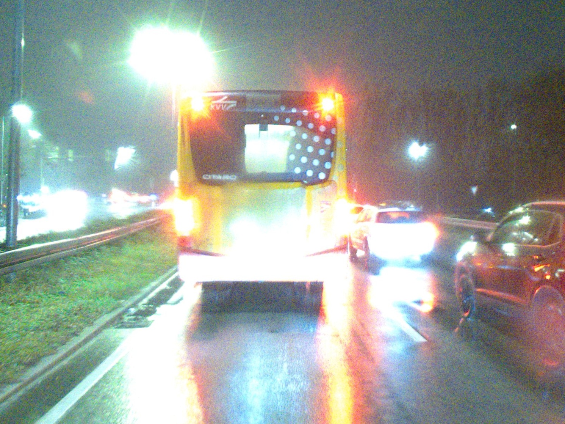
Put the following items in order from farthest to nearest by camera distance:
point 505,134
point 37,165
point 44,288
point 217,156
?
point 37,165, point 505,134, point 44,288, point 217,156

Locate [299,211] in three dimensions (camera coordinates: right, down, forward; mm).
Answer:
(245, -8, 8754)

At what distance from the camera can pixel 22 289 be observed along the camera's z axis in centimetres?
875

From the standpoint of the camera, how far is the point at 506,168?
138 ft

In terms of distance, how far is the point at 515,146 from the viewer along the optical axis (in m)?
41.4

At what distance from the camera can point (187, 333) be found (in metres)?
8.51

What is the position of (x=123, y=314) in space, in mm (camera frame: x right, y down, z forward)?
(-2132, 1312, 8255)

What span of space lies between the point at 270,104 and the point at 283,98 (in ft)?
0.64

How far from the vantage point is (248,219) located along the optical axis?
8.73 m

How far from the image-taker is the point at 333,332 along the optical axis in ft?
28.6

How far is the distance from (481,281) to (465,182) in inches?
1942

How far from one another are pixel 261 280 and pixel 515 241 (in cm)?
346

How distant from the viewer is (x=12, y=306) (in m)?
7.92

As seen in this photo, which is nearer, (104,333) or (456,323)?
(104,333)

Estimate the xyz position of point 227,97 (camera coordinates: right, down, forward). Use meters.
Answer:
(-0.79, -1.55, 8.72)

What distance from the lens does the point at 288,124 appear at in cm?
876

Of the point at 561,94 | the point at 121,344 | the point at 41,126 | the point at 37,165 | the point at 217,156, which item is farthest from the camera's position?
the point at 37,165

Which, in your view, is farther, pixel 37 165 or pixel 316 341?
pixel 37 165

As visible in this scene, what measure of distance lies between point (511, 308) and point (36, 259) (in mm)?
7051

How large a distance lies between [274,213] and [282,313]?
4.49 ft

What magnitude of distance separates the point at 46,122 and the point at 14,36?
64.1 meters

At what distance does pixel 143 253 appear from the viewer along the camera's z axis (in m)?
16.2

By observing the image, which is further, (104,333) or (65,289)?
(65,289)
